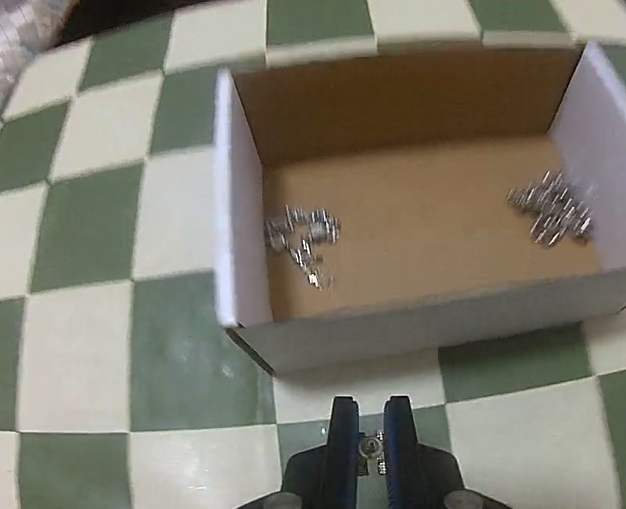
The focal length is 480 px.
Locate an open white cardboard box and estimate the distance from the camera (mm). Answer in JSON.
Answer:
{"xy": [597, 290], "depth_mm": 166}

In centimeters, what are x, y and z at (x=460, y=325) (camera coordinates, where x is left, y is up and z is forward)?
(-5.8, -2.8, 18.1)

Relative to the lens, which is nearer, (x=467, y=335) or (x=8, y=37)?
(x=467, y=335)

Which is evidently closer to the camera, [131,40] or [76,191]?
[76,191]

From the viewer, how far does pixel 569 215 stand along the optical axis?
0.750ft

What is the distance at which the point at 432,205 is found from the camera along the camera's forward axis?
24.4 centimetres

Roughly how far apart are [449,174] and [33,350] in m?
0.25

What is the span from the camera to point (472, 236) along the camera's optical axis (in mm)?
234

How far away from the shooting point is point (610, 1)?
320 mm

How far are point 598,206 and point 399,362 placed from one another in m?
0.13

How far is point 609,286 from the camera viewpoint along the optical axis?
16.2 cm

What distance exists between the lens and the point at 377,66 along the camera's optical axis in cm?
20.9

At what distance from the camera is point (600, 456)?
0.586 feet

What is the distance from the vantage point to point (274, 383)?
0.21m

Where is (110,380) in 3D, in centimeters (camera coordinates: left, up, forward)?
(10.5, -6.2, 22.4)

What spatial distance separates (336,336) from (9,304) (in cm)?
21.2

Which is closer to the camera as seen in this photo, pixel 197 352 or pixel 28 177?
pixel 197 352

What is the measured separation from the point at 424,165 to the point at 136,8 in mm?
1209
